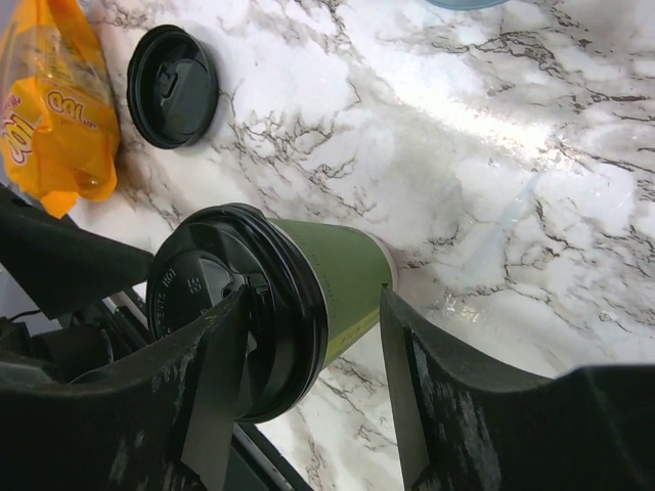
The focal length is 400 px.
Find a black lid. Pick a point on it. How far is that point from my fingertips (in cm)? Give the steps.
Where the fingertips would meet: pixel (313, 301), depth ≈ 14.9 cm
Black lid: pixel (171, 72), depth ≈ 32.6 cm
Forward = object depth - fingertip depth = 32.6 - 14.9 = 17.7 cm
Right of the fingertips ≈ -12.4 cm
Down from the fingertips ≈ -16.3 cm
Distance = sqrt(forward^2 + right^2 + down^2) = sqrt(17.7^2 + (-12.4)^2 + (-16.3)^2) = 27.1 cm
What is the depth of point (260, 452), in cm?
32.1
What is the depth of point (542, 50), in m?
0.191
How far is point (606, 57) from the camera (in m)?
0.178
